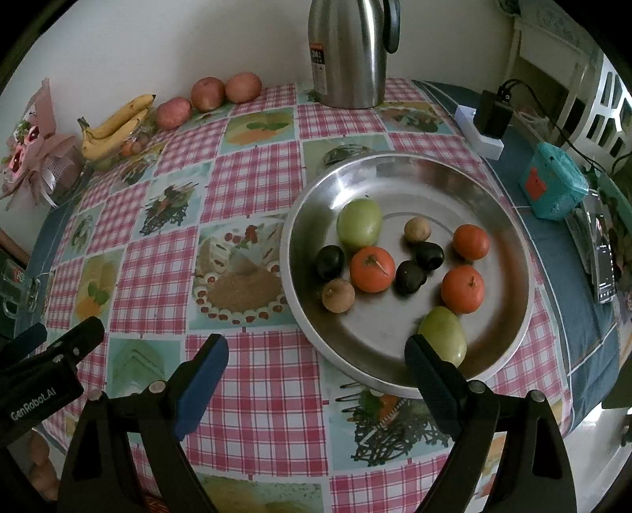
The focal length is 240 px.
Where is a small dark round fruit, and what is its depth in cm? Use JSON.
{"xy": [411, 276], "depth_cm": 18.3}
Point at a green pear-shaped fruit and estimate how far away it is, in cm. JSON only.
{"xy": [442, 328], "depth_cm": 15.3}
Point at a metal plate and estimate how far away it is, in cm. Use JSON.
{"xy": [363, 341], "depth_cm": 18.4}
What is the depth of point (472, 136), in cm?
26.8
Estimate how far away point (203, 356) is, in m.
0.086
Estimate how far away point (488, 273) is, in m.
0.193
